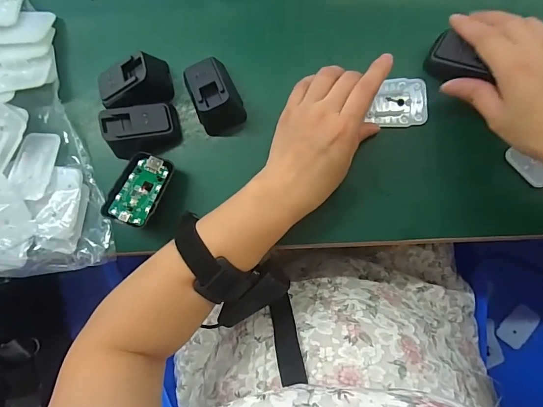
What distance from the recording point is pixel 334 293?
0.391m

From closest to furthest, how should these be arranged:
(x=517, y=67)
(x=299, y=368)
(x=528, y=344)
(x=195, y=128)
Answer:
(x=517, y=67) < (x=299, y=368) < (x=195, y=128) < (x=528, y=344)

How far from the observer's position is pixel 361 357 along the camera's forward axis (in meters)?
0.321

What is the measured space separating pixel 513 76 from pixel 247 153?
220mm

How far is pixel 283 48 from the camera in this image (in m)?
0.355

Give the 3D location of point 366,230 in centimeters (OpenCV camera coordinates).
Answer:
(8.7, 2.5, 33.3)

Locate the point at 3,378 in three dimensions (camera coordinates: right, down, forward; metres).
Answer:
(-0.352, 0.230, 0.480)

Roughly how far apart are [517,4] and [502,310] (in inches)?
18.61

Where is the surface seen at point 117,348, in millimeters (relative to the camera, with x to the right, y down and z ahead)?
(-112, 106, 266)

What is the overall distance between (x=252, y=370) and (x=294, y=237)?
134mm

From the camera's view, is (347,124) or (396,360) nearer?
(347,124)

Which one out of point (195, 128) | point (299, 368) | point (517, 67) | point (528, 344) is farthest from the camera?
point (528, 344)

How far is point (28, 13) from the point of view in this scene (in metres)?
0.362

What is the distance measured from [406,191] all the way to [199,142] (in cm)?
20.1

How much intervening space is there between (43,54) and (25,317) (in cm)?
37.6

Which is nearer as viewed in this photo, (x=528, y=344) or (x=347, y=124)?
(x=347, y=124)

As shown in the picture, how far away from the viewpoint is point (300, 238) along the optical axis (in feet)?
1.061

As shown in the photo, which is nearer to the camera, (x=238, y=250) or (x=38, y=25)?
(x=238, y=250)

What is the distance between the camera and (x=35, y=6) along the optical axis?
0.370m

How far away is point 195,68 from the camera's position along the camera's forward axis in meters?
0.337

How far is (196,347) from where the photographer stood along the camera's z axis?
43.9 centimetres

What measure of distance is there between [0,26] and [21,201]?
0.565 feet

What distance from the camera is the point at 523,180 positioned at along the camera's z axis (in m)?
0.328
